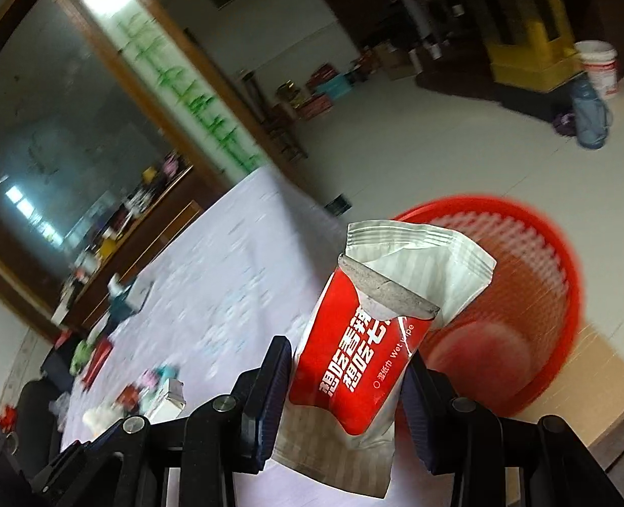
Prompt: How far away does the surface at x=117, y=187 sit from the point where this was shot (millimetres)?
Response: 1216

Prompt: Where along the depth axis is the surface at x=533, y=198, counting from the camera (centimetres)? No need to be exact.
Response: 111

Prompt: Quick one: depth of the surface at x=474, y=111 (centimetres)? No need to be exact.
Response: 185

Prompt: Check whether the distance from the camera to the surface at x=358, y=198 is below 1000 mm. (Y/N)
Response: N

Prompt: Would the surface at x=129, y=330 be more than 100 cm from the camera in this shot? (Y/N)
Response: N

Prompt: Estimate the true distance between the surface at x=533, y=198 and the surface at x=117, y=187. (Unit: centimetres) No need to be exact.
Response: 188

